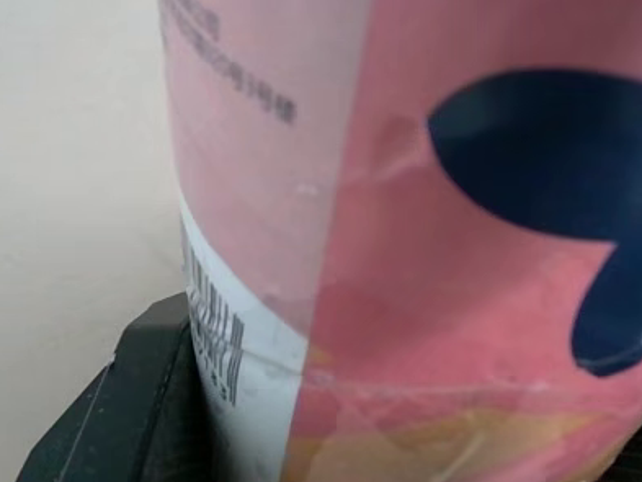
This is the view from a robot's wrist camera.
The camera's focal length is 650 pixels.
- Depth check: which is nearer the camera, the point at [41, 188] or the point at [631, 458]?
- the point at [631, 458]
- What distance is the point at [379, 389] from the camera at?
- 0.054 meters
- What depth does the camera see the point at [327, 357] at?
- 0.054 meters
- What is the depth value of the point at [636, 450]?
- 0.067 meters
